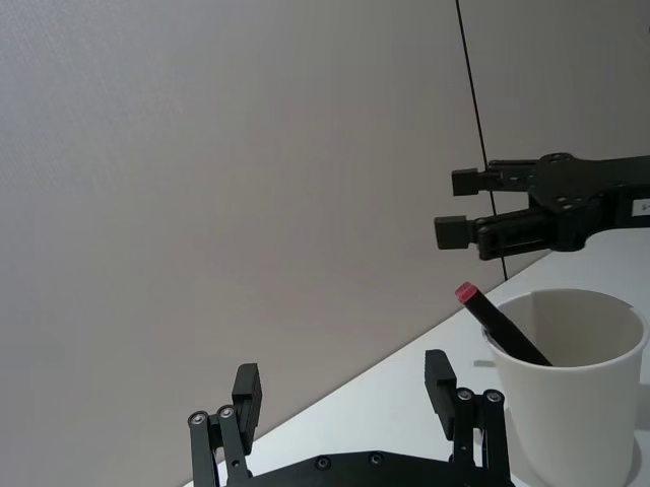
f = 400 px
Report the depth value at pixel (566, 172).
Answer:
Its depth is about 9.0 in.
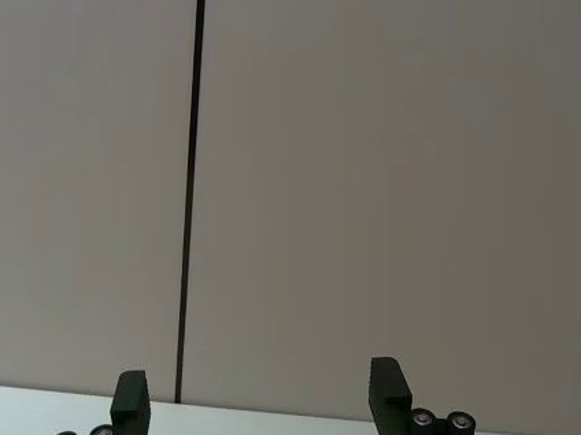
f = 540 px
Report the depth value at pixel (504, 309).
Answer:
Its depth is about 14.3 in.
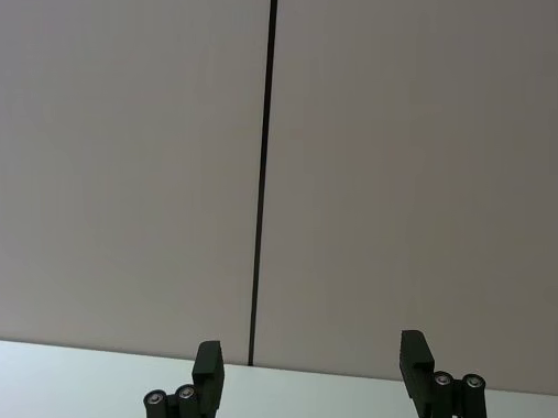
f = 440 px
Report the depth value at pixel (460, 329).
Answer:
Its depth is about 14.2 in.
